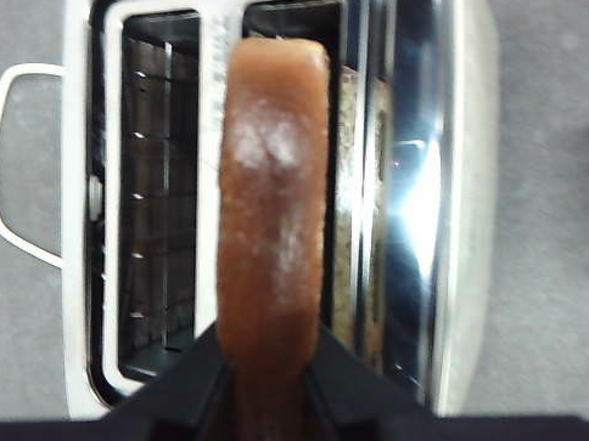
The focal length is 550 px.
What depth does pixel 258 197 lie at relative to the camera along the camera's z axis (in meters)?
0.083

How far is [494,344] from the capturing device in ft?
1.109

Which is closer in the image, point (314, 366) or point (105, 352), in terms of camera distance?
point (314, 366)

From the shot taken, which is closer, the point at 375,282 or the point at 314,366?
the point at 314,366

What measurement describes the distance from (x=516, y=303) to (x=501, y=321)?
0.046 feet

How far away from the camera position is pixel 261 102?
3.26 inches

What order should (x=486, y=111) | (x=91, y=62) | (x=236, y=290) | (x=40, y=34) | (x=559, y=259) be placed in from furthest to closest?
(x=40, y=34) > (x=559, y=259) > (x=486, y=111) > (x=91, y=62) > (x=236, y=290)

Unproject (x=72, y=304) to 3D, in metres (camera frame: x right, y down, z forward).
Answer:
(-0.091, 0.035, 0.225)

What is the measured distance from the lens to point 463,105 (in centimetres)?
18.4

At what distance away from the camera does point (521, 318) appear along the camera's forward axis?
0.330 meters

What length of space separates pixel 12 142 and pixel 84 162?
0.318 m

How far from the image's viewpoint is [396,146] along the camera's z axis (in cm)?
16.9

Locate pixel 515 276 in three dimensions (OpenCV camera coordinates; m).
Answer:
(0.127, 0.032, 0.329)

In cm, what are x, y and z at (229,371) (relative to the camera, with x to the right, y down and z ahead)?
(-1.1, 2.6, 9.7)

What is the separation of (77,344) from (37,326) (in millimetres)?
311

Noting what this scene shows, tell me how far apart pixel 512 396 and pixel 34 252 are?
15.62 inches

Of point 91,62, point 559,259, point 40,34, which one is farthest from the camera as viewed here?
point 40,34

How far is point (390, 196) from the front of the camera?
17.1cm

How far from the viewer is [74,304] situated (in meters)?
0.224

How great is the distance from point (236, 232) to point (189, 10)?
0.148 m

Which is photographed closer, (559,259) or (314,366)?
(314,366)

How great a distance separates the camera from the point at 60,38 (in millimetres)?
452

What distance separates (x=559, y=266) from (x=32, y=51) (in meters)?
0.438
